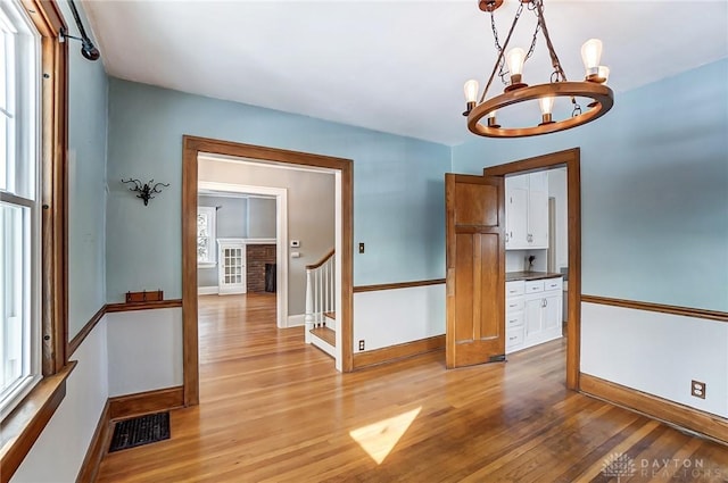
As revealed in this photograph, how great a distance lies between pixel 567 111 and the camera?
3.05 meters

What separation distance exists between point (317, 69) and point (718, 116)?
8.74 feet

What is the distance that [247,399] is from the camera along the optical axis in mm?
2736

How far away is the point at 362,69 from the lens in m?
2.29

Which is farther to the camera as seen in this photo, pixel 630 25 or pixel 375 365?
pixel 375 365

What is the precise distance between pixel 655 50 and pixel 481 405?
8.75 ft

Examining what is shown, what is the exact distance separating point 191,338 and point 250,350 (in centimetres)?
146

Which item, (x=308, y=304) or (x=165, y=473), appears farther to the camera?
(x=308, y=304)

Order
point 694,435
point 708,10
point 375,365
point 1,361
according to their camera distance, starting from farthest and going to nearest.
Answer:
point 375,365 → point 694,435 → point 708,10 → point 1,361

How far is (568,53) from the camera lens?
2102mm

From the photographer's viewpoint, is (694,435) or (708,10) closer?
(708,10)

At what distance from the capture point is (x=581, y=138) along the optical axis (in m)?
2.90

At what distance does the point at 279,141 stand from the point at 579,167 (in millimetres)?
2630

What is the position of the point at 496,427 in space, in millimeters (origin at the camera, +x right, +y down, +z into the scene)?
(903, 1271, 2299)

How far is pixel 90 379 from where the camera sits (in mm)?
1842

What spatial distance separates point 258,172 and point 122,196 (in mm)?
2604

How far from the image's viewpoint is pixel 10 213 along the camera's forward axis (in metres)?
1.08

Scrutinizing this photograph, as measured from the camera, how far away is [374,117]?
3189 millimetres

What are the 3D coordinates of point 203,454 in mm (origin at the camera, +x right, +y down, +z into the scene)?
(-965, 1276, 2023)

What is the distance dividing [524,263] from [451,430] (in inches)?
140

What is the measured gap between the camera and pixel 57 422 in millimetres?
1271

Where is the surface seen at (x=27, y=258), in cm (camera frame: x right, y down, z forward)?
(-114, 6, 114)

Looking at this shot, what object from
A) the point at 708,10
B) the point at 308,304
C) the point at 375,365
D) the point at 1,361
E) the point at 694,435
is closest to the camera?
the point at 1,361
